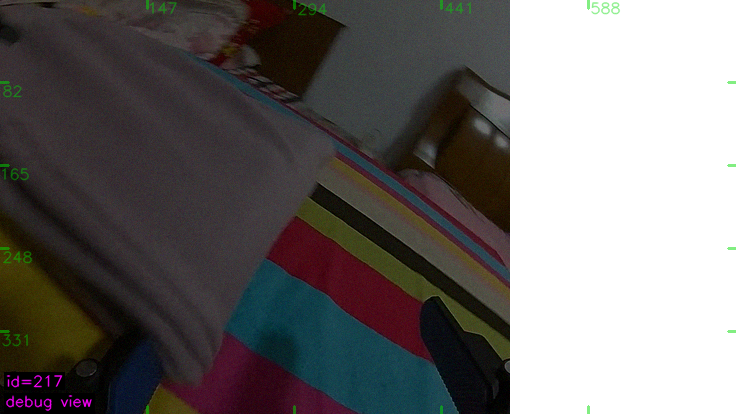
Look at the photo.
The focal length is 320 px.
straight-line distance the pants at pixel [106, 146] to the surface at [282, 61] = 152.9 cm.
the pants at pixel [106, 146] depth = 12.8 cm.
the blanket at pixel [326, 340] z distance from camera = 15.6 cm.
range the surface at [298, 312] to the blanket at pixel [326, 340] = 2.2 cm.
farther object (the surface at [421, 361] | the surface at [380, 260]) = The surface at [380, 260].
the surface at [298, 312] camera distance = 16.5 cm.
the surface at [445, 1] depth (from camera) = 107.9 cm.
